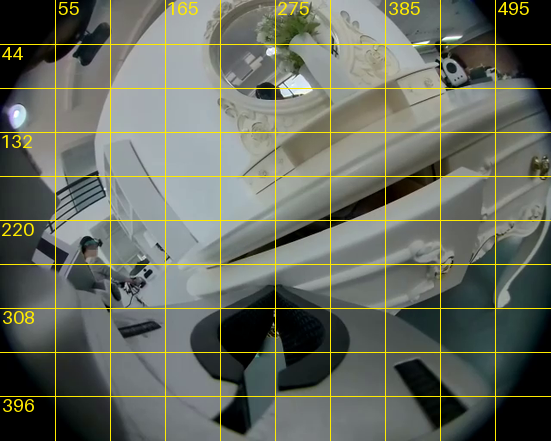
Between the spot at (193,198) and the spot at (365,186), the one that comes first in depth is the spot at (365,186).
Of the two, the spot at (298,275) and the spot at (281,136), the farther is the spot at (281,136).
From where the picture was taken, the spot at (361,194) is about 0.086 m away.
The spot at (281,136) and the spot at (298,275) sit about 0.465 m from each other.
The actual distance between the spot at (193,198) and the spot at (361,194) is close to 0.868 m.
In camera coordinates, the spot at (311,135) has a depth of 0.357 m.
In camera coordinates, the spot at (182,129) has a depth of 0.502 m.
